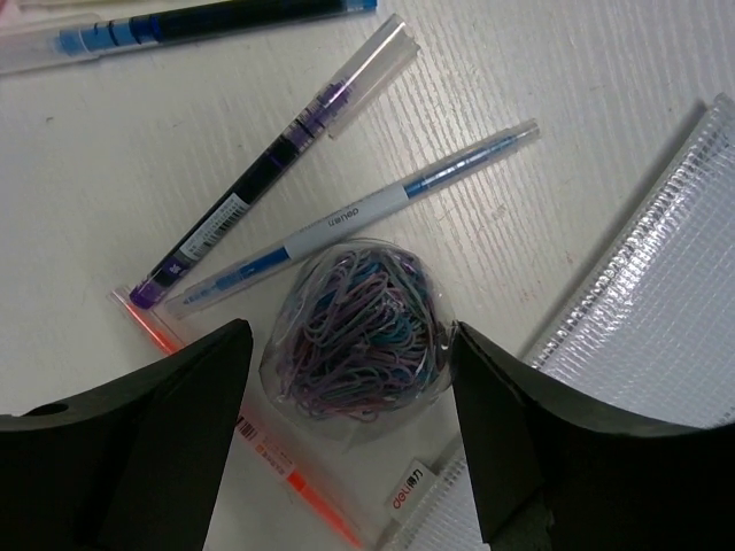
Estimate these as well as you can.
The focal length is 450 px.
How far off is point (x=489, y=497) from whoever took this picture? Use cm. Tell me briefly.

The depth is 10.5 cm.

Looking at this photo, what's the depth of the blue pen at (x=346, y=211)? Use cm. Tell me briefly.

The camera is 16.7 cm from the blue pen at (x=346, y=211).

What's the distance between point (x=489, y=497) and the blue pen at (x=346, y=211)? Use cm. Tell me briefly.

I get 10.6 cm.

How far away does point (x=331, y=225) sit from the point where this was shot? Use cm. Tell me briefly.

It's roughly 16.8 cm from the lens.

